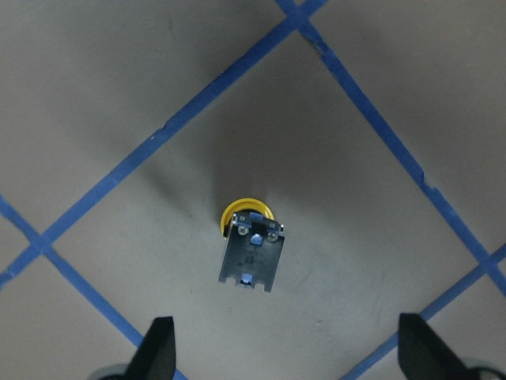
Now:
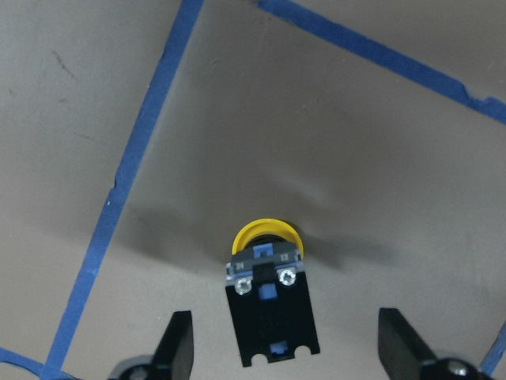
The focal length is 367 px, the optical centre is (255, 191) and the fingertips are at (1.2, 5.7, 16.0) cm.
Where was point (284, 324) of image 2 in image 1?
[257, 265]
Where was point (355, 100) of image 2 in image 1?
[353, 149]
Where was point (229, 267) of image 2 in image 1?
[235, 216]
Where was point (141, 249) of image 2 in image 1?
[158, 182]
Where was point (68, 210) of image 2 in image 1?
[119, 130]
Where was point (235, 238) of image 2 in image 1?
[230, 204]
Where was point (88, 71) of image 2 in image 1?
[186, 40]
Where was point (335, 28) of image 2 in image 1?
[362, 96]
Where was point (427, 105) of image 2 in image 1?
[395, 175]
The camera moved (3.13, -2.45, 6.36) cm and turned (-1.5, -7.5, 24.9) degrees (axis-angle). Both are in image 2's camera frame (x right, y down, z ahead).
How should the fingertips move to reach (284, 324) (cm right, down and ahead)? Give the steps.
In image 1: (257, 265)
Lens distortion: small
With the camera's turn undone = (257, 265) rotated by (1.5, 7.5, -24.9) degrees = (333, 238)
Parallax in y = 238 - 324 = -86 px
Pixels from centre = 238 - 191 = 47 px
Depth = (focal length * move down - pixels from centre * move ahead) / parallax = (367 * (-2.45) - 47 * 6.36) / (-86) = (-899.15 - 298.92) / (-86) = -1198.07 / (-86) = 13.9 cm
Right of the camera = (x - centre x) * depth / focal length = (284 - 255) * 13.9 / 367 = 1.1 cm
Down from the camera = (y - centre y) * depth / focal length = (324 - 191) * 13.9 / 367 = 5.0 cm
Offset = (right, down, depth) - fingertips = (1.1, 5.0, 13.9) - (1.2, 5.7, 16.0) = (-0.1, -0.7, -2.1) cm
Between the fingers? yes
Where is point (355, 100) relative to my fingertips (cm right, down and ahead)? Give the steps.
In image 1: (353, 149)
Lens distortion: small
With the camera's turn undone = (353, 149) rotated by (1.5, 7.5, -24.9) degrees = (375, 88)
Parallax in x = 375 - 355 = 20 px
Pixels from centre = 375 - 255 = 120 px
Depth = (focal length * move right - pixels from centre * move ahead) / parallax = (367 * 3.13 - 120 * 6.36) / 20 = (1148.71 - 763.2) / 20 = 385.51 / 20 = 19.3 cm
Right of the camera = (x - centre x) * depth / focal length = (355 - 255) * 19.3 / 367 = 5.3 cm
Down from the camera = (y - centre y) * depth / focal length = (100 - 191) * 19.3 / 367 = -4.8 cm
Offset = (right, down, depth) - fingertips = (5.3, -4.8, 19.3) - (1.2, 5.7, 16.0) = (4.1, -10.5, 3.3) cm
Between the fingers? no
